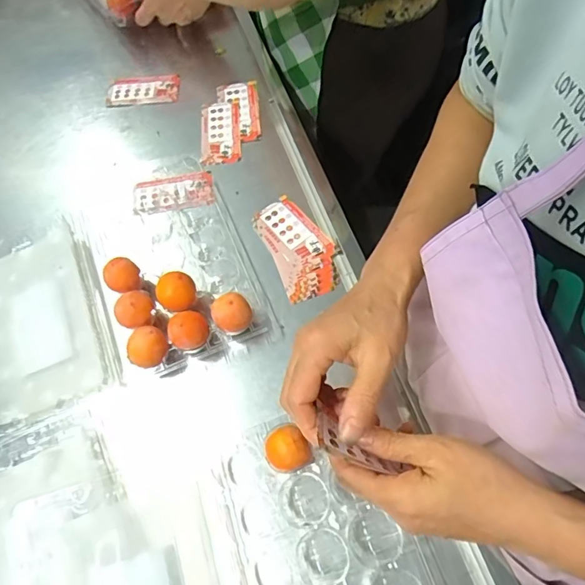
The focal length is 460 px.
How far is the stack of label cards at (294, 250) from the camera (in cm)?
52.0
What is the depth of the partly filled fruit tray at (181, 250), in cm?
50.6
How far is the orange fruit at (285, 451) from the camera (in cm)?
41.6
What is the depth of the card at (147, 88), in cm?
63.5
